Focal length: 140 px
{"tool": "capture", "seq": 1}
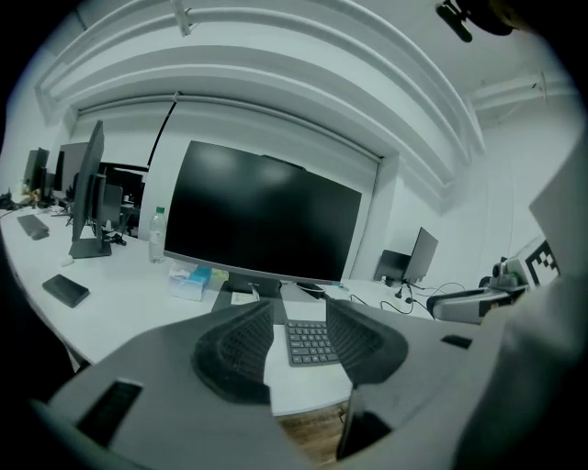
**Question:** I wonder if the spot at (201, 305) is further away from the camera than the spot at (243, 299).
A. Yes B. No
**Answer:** B.

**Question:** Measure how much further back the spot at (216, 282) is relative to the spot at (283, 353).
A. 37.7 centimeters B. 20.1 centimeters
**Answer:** B.

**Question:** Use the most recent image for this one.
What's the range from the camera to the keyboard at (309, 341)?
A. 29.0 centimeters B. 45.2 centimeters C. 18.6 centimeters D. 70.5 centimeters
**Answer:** A.

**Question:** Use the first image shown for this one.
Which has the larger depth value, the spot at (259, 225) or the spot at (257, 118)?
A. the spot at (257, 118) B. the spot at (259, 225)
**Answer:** A.

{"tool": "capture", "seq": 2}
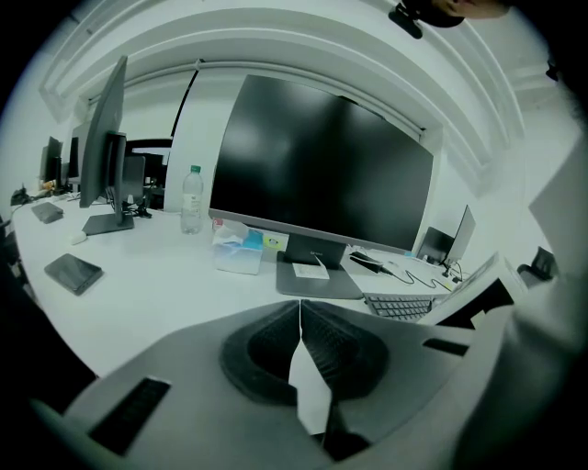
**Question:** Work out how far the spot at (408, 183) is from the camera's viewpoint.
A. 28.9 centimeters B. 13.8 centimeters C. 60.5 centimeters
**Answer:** A.

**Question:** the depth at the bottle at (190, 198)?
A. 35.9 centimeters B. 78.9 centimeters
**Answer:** A.

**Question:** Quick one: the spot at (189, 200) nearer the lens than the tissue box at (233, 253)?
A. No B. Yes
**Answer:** A.

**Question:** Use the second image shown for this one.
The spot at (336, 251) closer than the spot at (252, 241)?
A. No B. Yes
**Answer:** A.

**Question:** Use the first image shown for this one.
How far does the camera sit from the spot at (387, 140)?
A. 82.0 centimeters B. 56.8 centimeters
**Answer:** A.

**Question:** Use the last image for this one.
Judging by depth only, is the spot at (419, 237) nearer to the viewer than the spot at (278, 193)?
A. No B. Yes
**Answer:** A.

